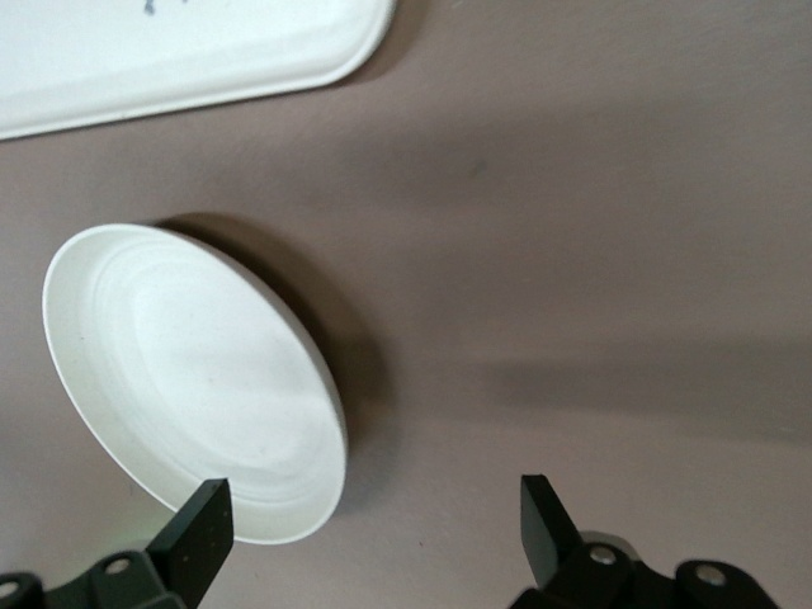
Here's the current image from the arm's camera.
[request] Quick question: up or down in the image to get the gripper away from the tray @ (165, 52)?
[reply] Down.
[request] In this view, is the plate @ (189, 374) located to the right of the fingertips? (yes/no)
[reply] No.
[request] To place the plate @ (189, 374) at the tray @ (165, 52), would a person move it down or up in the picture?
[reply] Up.
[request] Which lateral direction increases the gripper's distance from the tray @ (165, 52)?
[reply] Right.
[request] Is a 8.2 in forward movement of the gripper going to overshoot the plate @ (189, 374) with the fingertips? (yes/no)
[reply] Yes.
